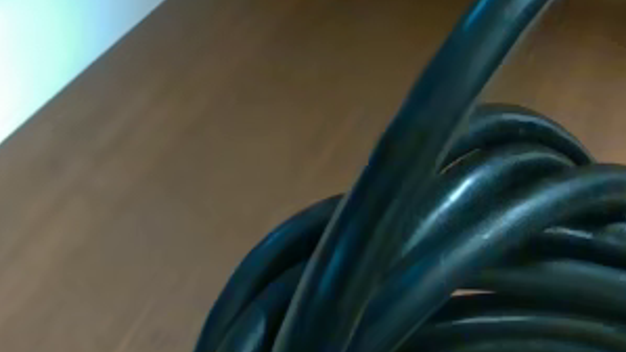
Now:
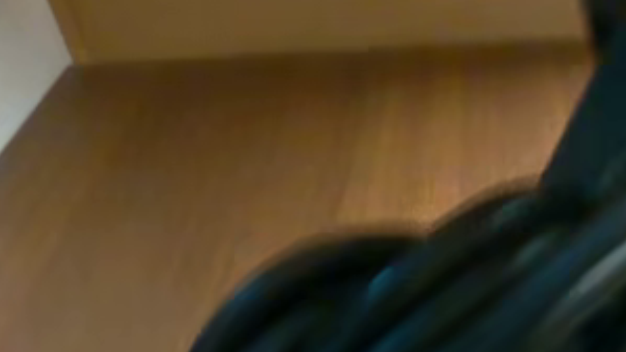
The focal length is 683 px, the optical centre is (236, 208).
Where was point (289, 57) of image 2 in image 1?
out of view
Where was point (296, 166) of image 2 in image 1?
hidden
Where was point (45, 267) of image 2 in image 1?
[190, 124]
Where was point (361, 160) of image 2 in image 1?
[545, 98]
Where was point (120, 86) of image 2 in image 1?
out of view
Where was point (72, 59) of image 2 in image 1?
out of view
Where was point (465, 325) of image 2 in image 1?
on the gripper
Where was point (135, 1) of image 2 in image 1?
out of view
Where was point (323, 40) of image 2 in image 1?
out of view
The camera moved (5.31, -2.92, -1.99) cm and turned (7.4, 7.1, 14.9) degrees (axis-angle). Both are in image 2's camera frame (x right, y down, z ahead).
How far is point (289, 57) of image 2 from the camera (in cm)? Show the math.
Same point in image 1: out of view, so can't triangulate
Depth by eye ≈ 84.0 cm
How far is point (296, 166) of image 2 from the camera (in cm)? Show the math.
Same point in image 1: hidden, so can't triangulate
Depth by eye ≈ 68.0 cm
